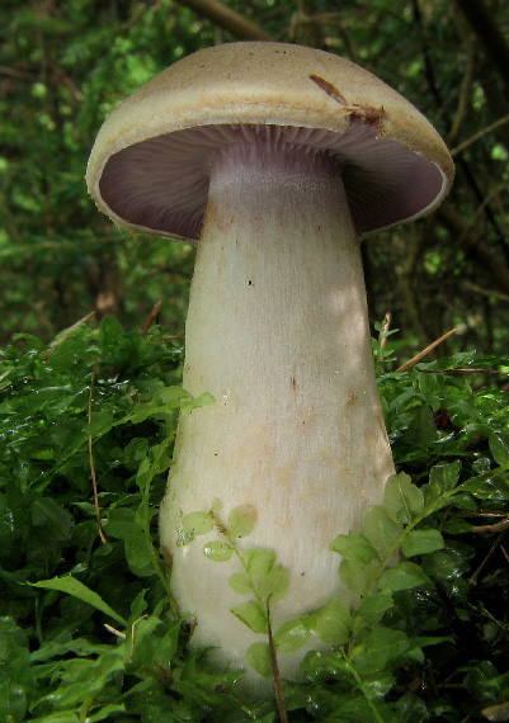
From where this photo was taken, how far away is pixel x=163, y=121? 13.4cm
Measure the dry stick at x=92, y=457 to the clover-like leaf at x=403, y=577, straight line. 5.7cm
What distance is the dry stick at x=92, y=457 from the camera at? 15.4cm
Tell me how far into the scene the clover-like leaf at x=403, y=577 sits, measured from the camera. 12.8cm
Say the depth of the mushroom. 14.8cm
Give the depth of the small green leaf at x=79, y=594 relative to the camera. 12.8cm
